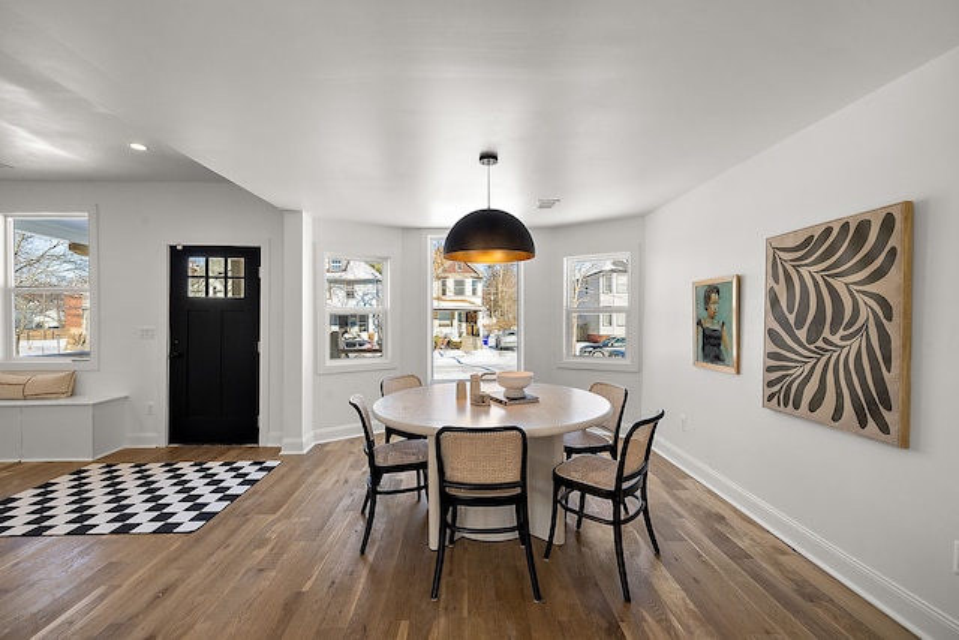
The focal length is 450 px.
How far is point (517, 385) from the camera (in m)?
3.047
